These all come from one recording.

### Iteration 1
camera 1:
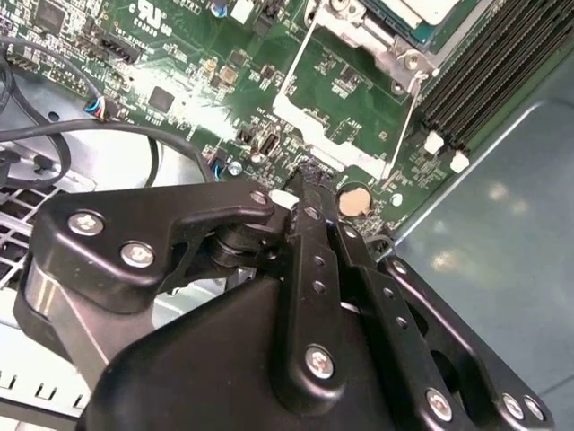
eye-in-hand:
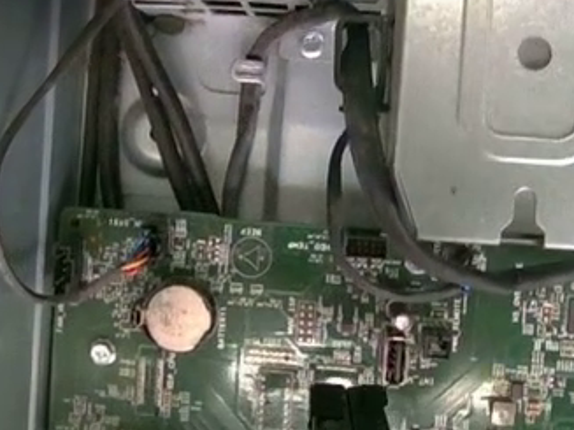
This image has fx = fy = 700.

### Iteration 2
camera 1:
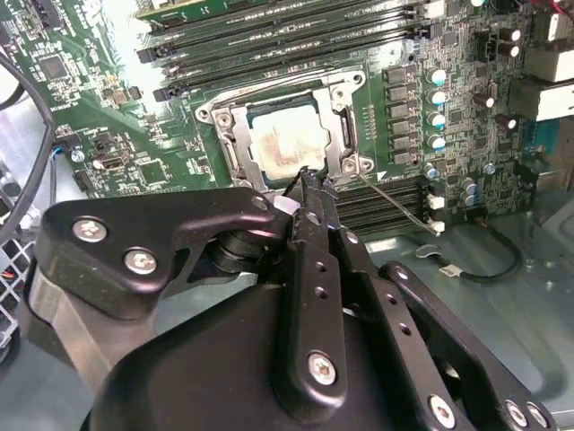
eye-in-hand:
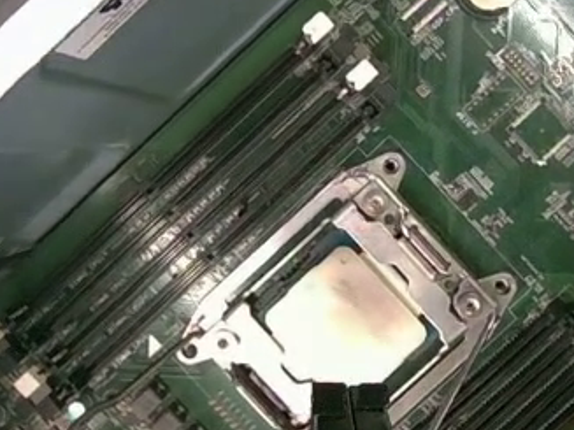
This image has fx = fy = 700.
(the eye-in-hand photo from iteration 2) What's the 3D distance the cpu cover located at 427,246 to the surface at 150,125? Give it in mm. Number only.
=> 99
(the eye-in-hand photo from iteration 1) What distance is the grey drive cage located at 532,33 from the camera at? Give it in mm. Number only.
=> 124
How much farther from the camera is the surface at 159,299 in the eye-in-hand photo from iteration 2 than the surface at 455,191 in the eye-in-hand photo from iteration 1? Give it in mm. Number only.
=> 116
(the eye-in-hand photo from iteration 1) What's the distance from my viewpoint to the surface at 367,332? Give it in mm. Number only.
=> 215
